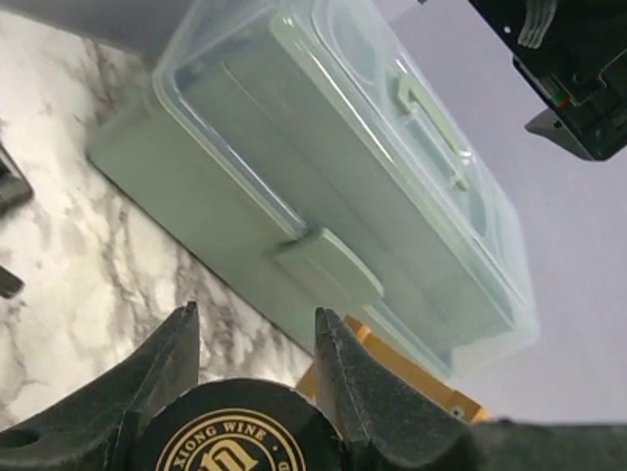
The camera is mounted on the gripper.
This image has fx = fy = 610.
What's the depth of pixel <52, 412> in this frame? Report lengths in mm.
Its depth is about 85 millimeters.
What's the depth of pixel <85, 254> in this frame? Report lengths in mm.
Its depth is about 456 millimeters.
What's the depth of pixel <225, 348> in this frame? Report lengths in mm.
Its depth is about 542 millimeters.
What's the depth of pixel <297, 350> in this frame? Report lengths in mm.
Its depth is about 630 millimeters.
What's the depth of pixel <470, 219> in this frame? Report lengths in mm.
Its depth is about 553 millimeters.
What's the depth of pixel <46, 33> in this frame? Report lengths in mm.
Its depth is about 510 millimeters.
